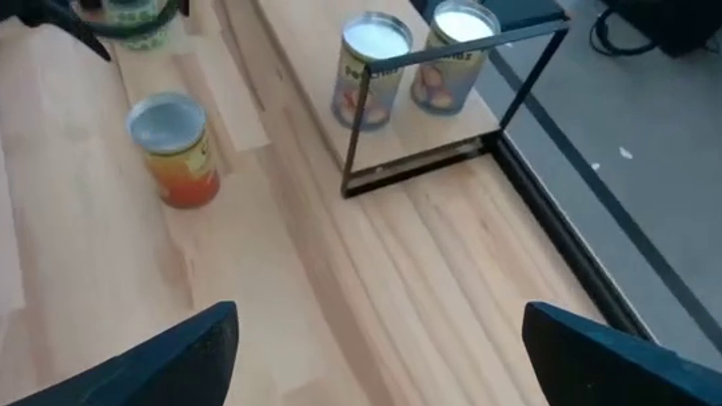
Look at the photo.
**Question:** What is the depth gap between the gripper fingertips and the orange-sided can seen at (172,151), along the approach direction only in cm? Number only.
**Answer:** 28.1

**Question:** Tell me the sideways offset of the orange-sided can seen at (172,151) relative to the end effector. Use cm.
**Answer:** left 15.9

